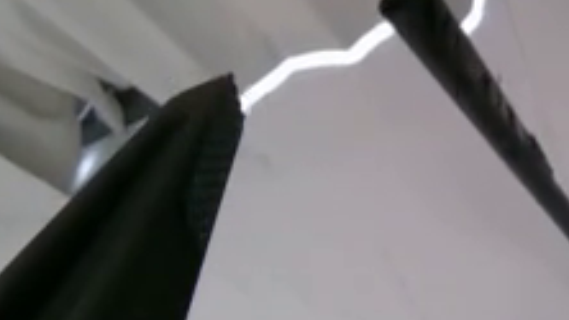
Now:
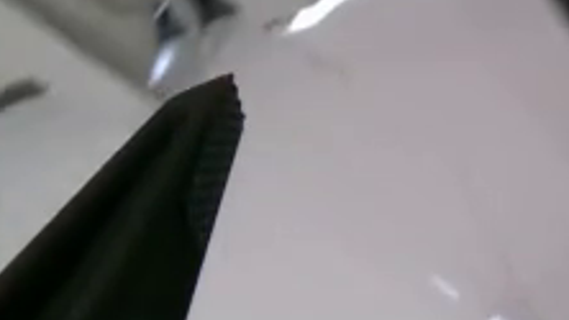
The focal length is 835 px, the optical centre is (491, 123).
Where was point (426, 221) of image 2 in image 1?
[351, 300]
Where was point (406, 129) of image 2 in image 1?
[328, 213]
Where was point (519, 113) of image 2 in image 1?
[435, 191]
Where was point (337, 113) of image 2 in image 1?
[261, 202]
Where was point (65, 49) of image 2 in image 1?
out of view
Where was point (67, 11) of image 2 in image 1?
out of view
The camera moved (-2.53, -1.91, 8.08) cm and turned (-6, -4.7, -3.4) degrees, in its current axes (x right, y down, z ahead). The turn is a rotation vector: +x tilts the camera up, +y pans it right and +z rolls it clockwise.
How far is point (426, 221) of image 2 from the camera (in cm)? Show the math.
In image 1: (351, 300)
Lens distortion: small
Without the rotation = (351, 300) rotated by (6, 4.7, 3.4) degrees = (415, 203)
Shift in y = 203 - 221 = -18 px
Pixels from centre = 203 - 123 = 80 px
Depth = (focal length · move down - pixels from centre · move ahead) / shift = (835 · (-1.91) - 80 · 8.08) / (-18) = (-1594.85 - 646.4) / (-18) = -2241.25 / (-18) = 124.5 cm
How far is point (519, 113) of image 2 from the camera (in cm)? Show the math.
In image 1: (435, 191)
Lens distortion: small
Without the rotation = (435, 191) rotated by (6, 4.7, 3.4) degrees = (502, 102)
Shift in x = 502 - 519 = -17 px
Pixels from centre = 502 - 491 = 11 px
Depth = (focal length · move right - pixels from centre · move ahead) / shift = (835 · (-2.53) - 11 · 8.08) / (-17) = (-2112.55 - 88.88) / (-17) = -2201.43 / (-17) = 129.5 cm
